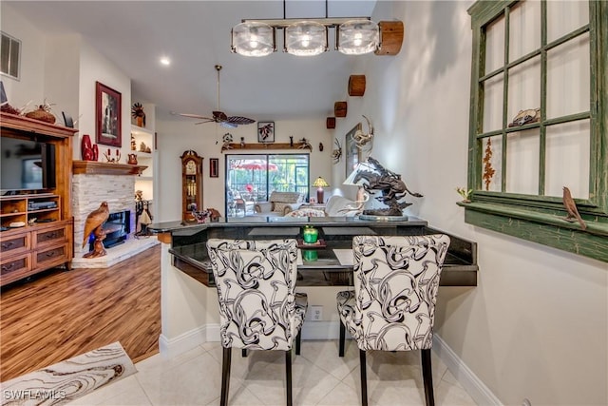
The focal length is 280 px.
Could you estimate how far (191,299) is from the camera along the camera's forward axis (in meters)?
2.12

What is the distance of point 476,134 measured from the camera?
1535 mm

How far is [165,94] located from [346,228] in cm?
544

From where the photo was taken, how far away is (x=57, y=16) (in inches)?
137

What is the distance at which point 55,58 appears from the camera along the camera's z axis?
3.93 metres

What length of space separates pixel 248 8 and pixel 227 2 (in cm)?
23

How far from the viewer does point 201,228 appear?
204 cm

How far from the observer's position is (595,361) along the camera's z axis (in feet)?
3.16

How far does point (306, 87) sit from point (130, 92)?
10.8ft

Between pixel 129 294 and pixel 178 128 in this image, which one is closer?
pixel 129 294

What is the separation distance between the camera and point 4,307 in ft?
9.08

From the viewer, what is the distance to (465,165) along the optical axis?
66.5 inches

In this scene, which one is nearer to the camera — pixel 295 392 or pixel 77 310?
pixel 295 392

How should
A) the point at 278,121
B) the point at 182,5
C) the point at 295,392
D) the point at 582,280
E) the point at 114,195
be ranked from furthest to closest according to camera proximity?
the point at 278,121 > the point at 114,195 > the point at 182,5 > the point at 295,392 > the point at 582,280

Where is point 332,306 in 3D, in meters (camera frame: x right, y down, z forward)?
(0.23, 0.82, 2.25)

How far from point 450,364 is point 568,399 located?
853 mm

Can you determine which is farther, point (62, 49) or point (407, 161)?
point (62, 49)

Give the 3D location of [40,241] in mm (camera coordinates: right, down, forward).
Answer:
(-3186, 471, 3418)

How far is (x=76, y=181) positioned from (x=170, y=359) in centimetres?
330

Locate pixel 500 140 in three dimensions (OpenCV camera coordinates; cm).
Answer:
(98, -31, 141)

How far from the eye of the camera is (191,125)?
7930 millimetres

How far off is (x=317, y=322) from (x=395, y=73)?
249cm

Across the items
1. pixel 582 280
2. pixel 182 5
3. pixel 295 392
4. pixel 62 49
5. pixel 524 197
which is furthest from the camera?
pixel 62 49
